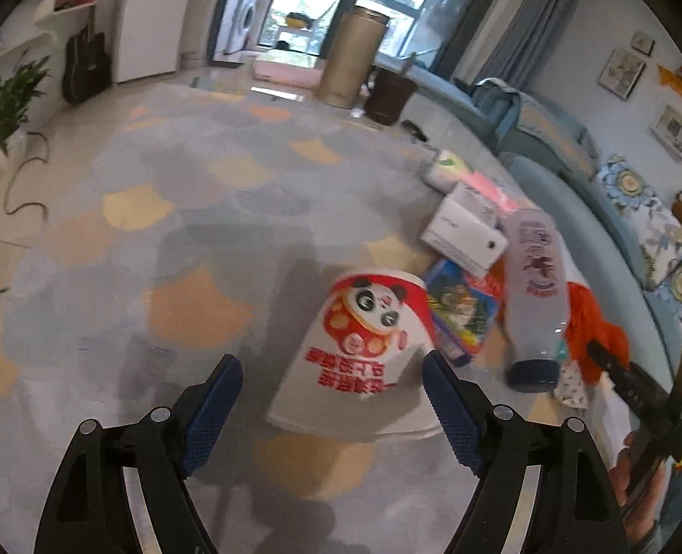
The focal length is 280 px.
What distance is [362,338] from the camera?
0.108m

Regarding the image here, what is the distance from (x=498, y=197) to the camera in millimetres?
280

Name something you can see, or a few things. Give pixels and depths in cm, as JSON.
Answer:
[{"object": "white box", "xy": [463, 228], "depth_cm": 17.8}, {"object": "colourful packet", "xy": [463, 311], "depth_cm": 17.5}]

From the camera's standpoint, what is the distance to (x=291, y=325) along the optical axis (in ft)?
0.476

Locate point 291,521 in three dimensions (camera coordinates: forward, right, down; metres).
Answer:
(0.084, -0.020, 0.105)

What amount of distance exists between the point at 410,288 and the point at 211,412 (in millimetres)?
94

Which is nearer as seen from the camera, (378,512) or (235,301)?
(378,512)

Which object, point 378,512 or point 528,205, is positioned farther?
point 528,205

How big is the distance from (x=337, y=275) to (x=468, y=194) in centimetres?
16.6

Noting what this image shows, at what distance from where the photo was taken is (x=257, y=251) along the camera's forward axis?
166 mm

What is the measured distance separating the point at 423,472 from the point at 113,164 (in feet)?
1.035

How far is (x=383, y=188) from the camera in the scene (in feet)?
0.880

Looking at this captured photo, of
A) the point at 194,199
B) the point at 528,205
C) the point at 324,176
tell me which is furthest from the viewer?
the point at 528,205

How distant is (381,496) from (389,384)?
0.062 metres

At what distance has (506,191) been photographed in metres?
0.469

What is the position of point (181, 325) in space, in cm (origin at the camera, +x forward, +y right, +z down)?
(12.1, -7.9, 2.4)

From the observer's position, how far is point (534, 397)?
17.6cm

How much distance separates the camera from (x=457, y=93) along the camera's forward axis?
1.186 metres
